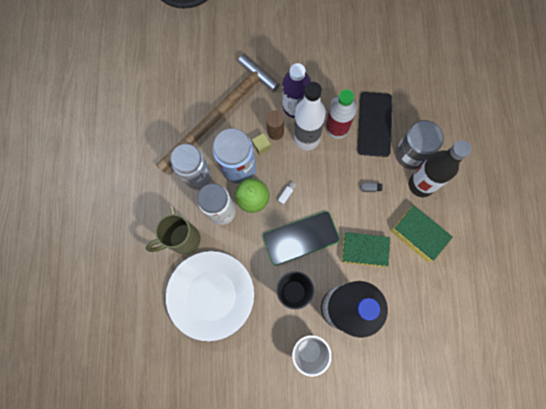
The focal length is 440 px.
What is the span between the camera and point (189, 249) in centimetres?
91.2

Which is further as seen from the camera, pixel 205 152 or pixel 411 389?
pixel 205 152

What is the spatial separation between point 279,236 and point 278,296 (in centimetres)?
16.6

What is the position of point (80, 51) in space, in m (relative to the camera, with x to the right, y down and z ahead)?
(-0.460, -0.367, 1.070)

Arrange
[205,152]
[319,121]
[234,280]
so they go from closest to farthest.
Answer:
1. [319,121]
2. [234,280]
3. [205,152]

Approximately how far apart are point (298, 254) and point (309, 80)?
0.363 metres

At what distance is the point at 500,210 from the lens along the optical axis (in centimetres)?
95.5

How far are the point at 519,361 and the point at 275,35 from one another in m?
0.900

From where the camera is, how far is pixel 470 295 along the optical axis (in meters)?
0.916

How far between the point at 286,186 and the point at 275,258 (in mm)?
158

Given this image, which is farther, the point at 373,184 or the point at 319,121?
the point at 373,184

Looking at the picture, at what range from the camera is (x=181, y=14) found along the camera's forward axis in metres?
1.086

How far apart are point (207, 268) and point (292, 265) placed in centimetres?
18.1

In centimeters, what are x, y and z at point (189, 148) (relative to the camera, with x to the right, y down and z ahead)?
(-16.3, -10.9, 87.2)

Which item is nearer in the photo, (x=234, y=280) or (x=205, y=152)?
(x=234, y=280)

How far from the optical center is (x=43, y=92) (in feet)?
3.441

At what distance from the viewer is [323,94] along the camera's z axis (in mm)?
1028

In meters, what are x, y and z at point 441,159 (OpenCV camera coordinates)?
(0.310, -0.083, 0.804)

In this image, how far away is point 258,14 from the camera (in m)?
1.080

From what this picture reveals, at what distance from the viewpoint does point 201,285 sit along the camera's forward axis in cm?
93.4

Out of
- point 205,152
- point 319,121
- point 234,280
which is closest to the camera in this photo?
point 319,121

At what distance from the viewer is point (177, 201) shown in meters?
0.980

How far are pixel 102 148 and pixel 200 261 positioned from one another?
1.147ft
